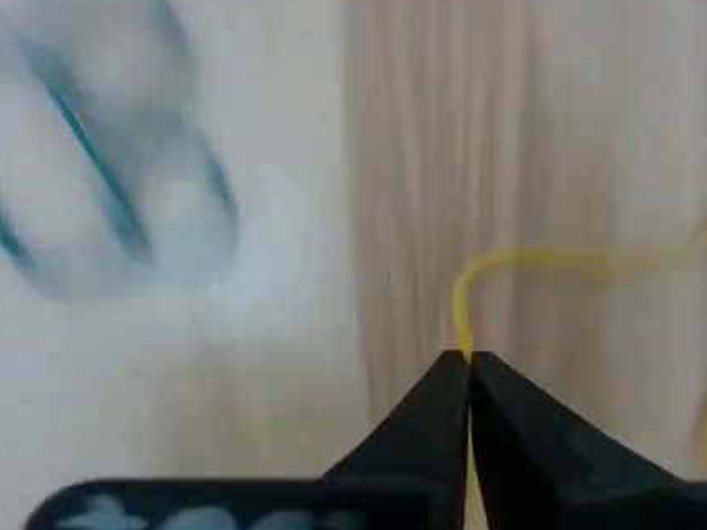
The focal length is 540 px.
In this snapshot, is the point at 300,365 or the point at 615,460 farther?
the point at 300,365

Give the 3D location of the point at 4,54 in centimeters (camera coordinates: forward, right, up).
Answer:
(14.9, -8.7, 5.3)

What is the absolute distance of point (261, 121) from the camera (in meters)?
0.14

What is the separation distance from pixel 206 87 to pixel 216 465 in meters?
0.10

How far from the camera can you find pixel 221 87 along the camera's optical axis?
145 millimetres

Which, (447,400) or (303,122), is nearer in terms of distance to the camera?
(447,400)

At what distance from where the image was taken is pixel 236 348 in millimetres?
139

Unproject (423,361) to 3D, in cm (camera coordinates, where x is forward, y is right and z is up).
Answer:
(13.6, 1.8, -2.5)

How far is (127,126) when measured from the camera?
0.478ft

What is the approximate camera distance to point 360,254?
13.9cm

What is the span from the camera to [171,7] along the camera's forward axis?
0.15 m

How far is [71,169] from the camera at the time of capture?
14.6cm

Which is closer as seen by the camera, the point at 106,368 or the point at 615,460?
the point at 615,460

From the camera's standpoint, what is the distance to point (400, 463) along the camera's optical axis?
0.06 m

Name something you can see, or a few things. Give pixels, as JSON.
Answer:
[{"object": "band", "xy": [463, 325]}]

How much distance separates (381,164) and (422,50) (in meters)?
0.03

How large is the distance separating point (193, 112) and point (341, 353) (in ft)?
0.24

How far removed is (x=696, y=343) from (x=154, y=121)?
152mm
